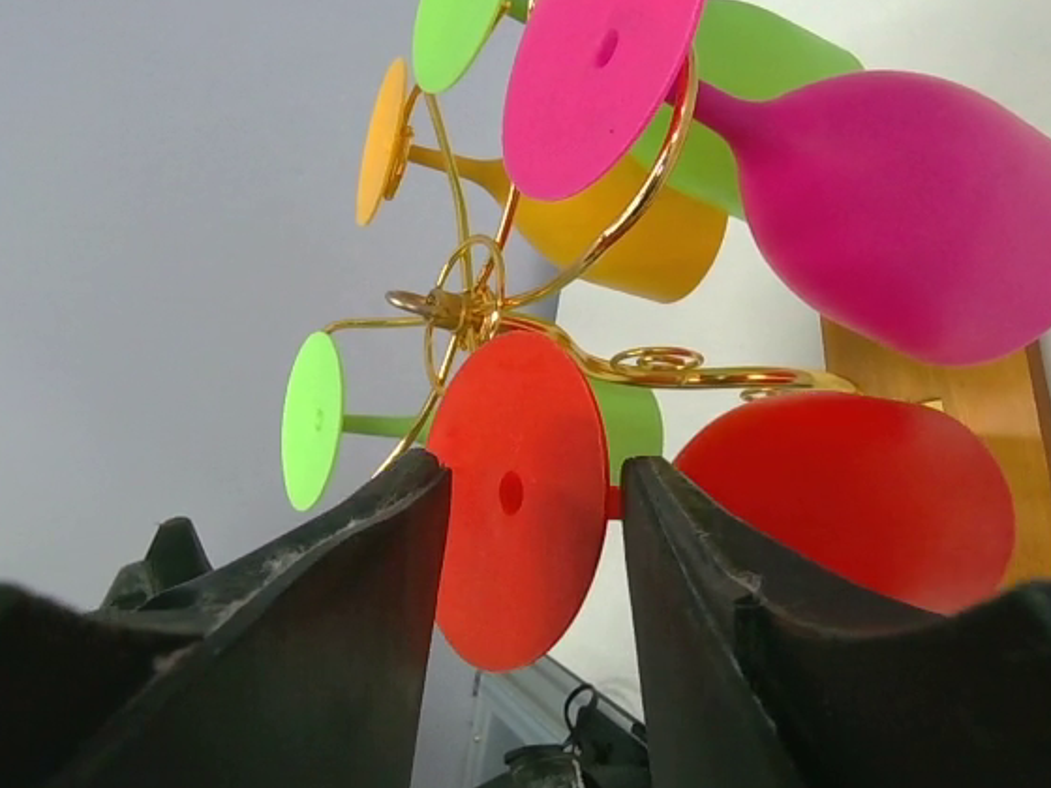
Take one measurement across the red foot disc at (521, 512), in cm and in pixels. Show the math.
Actual size ≈ 7.0 cm
Edges: (513, 331), (528, 664)
Apparent size = sqrt((528 - 513)^2 + (664 - 331)^2) = 333 px
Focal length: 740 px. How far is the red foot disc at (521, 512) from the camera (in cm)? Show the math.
Distance = focal length * actual size / apparent size = 740 * 7.0 / 333 = 15.6 cm
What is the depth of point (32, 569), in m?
0.585
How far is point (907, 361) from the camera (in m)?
0.432
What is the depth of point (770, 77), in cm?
26.9
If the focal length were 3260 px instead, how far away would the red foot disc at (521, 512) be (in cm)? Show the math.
Distance = focal length * actual size / apparent size = 3260 * 7.0 / 333 = 68.5 cm
